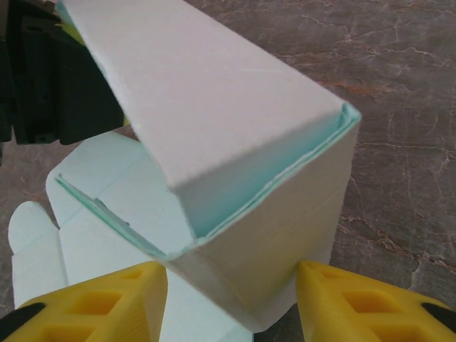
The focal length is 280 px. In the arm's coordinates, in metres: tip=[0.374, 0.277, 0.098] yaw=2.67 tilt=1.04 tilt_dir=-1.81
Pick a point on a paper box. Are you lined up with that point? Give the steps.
Paper box: at (249, 142)
Going straight down, the gripper lands at: (282, 297)
Gap right in the picture ≈ 0.022 m (measured parallel to the ground, though from here the point appears left of the landing spot)
Gap up in the picture ≈ 0.016 m
Picture right, in the arm's axes = (cos(yaw), sin(yaw)) = (cos(2.67), sin(2.67)) = (-0.891, 0.454)
Picture up, in the arm's axes = (-sin(yaw), cos(yaw)) = (-0.454, -0.891)
Move = gap right · picture right + gap up · picture up = 0.022 · (-0.891, 0.454) + 0.016 · (-0.454, -0.891) = (-0.027, -0.004) m
Goal = tip + move = (0.374, 0.277) + (-0.027, -0.004) = (0.347, 0.273) m
Distance to move = √((-0.027)² + (-0.004)²) = 0.027 m
Lined up (within 0.02 m)? 0.027 ≥ 0.02, so no
